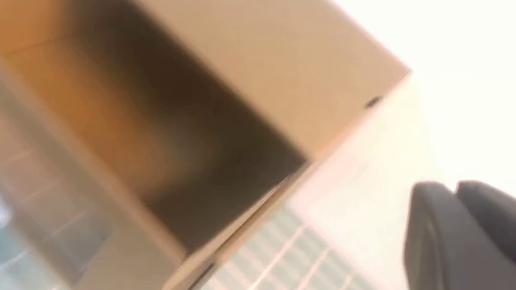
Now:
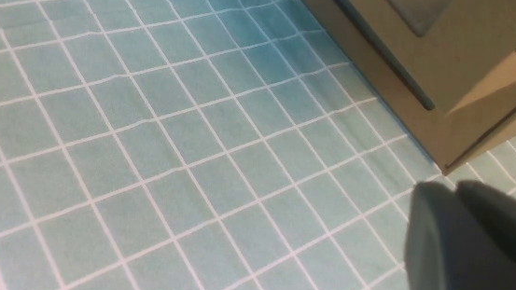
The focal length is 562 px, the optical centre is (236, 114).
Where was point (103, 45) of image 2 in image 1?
out of view
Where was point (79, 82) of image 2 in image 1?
out of view
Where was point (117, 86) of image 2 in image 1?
out of view
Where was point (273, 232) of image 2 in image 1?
out of view
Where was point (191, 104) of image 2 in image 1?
out of view
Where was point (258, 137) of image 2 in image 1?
out of view
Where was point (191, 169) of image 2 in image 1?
out of view
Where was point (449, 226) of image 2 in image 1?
on the gripper
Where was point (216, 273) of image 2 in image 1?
out of view
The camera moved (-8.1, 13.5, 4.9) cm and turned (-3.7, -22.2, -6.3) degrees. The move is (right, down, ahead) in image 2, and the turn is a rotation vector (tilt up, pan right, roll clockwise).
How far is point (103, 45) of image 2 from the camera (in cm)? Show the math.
Match in image 1: out of view, so can't triangulate
Depth ≈ 47.9 cm
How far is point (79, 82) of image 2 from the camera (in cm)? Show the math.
Match in image 1: out of view, so can't triangulate
Depth ≈ 44.5 cm
